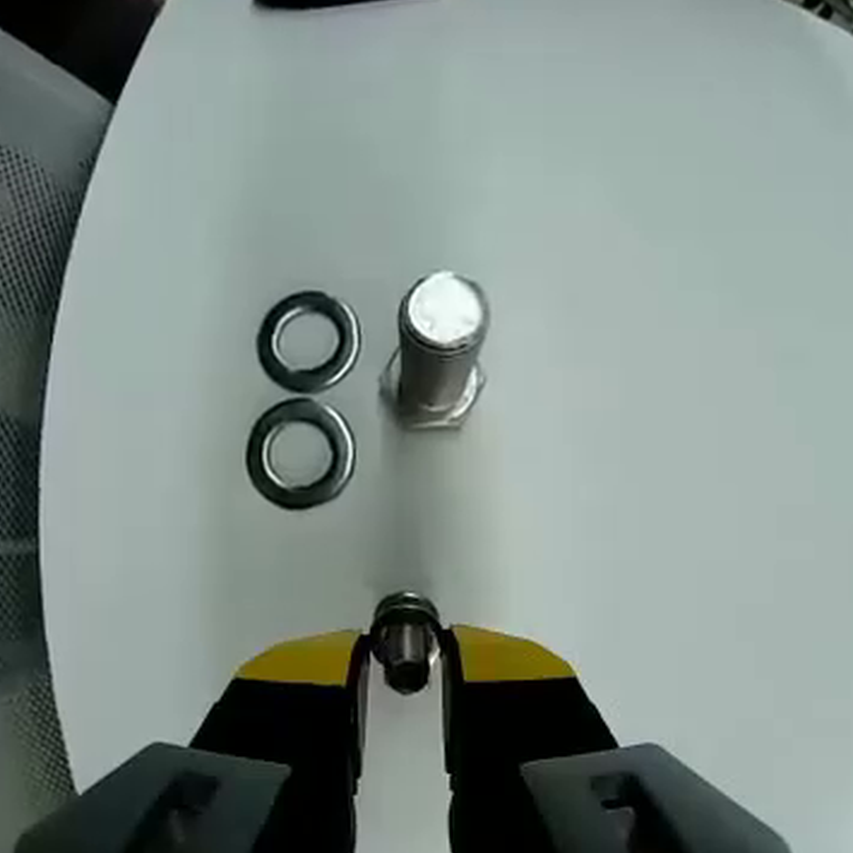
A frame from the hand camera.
How far away does the small steel washer at pixel (289, 412) sit from the point where this was shot? (Unit: millimeters) 165 mm
Can I get the width of the small steel washer at pixel (289, 412)? (Unit: millimeters) 36 mm
